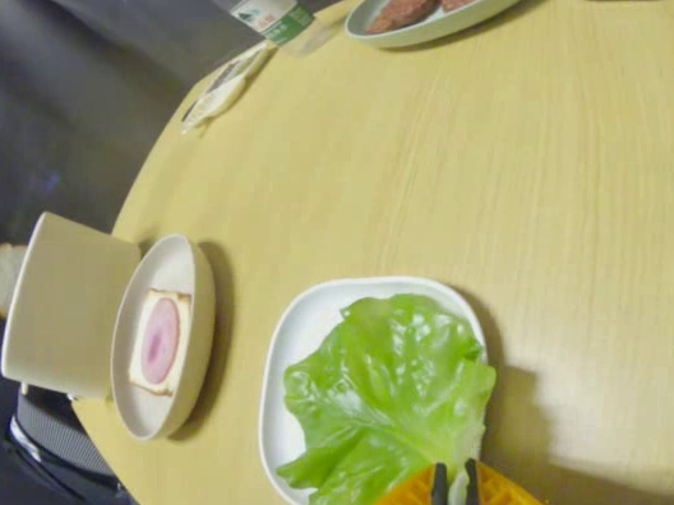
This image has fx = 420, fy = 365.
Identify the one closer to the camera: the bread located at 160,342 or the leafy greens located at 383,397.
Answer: leafy greens
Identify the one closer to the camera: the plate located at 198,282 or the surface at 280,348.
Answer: surface at 280,348
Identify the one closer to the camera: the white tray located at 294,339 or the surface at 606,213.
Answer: surface at 606,213
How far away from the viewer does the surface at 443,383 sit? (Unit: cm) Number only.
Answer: 15
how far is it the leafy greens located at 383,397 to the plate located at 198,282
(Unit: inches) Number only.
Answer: 8
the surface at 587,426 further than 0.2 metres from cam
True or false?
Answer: False.
